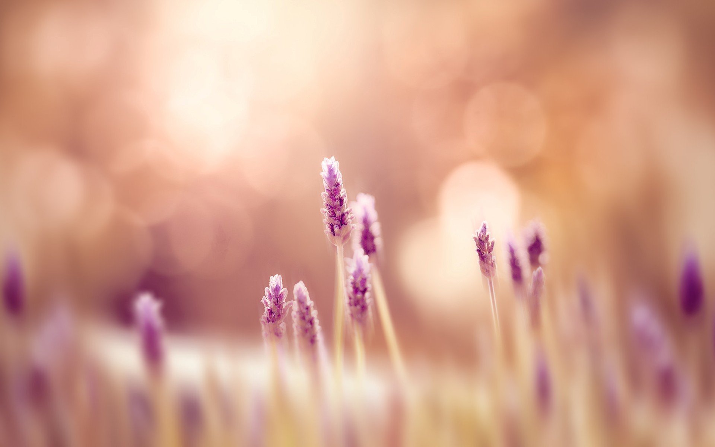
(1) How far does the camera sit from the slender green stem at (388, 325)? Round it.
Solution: 27 centimeters
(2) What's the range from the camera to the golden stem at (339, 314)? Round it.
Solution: 28 centimeters
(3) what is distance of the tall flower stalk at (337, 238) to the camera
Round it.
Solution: 25 centimeters
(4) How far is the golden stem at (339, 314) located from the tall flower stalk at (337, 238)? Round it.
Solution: 4 centimeters
